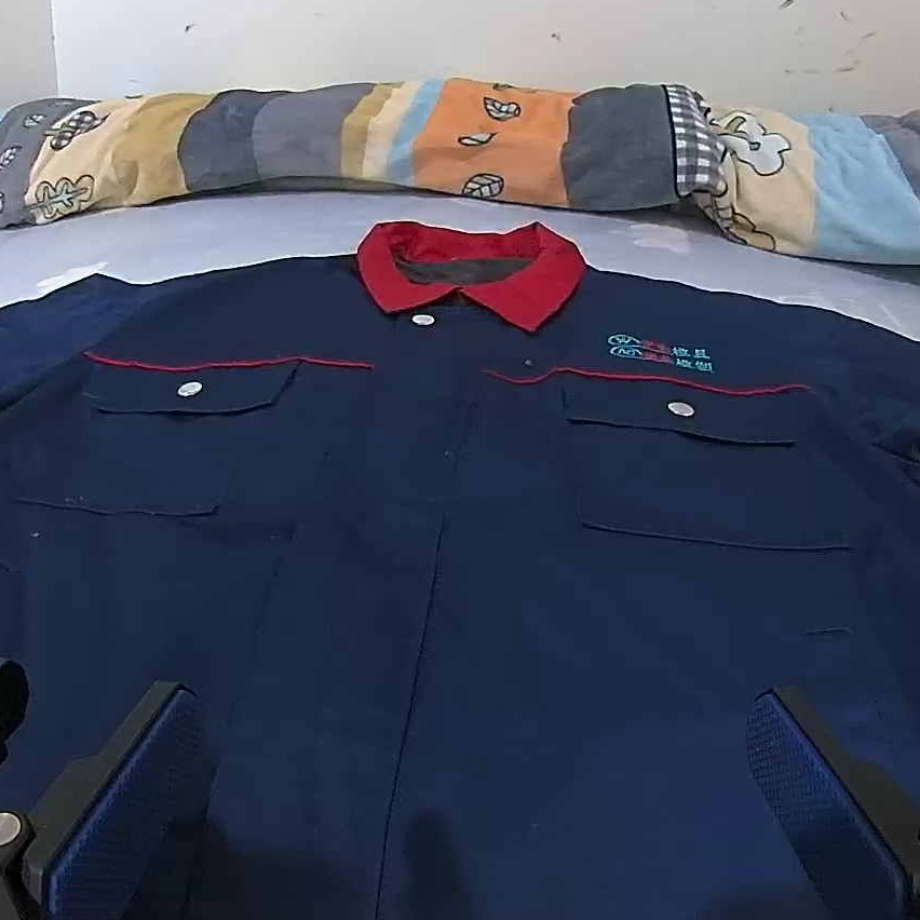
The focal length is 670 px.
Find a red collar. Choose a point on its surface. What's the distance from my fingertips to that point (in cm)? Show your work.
Where the fingertips would meet: pixel (477, 682), depth ≈ 12.9 cm
Red collar: pixel (472, 278), depth ≈ 48.8 cm
Forward = object depth - fingertip depth = 48.8 - 12.9 = 35.9 cm
Right of the fingertips ≈ -0.1 cm
Down from the fingertips ≈ -20.5 cm
Straight-line distance = sqrt(forward^2 + right^2 + down^2) = sqrt(35.9^2 + (-0.1)^2 + (-20.5)^2) = 41.3 cm
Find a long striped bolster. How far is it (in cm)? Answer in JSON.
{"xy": [488, 153], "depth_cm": 66.4}
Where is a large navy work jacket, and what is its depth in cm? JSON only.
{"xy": [445, 575], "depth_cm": 25.0}
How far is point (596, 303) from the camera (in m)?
0.452
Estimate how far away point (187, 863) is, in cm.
16.3
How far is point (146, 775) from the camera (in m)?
0.085
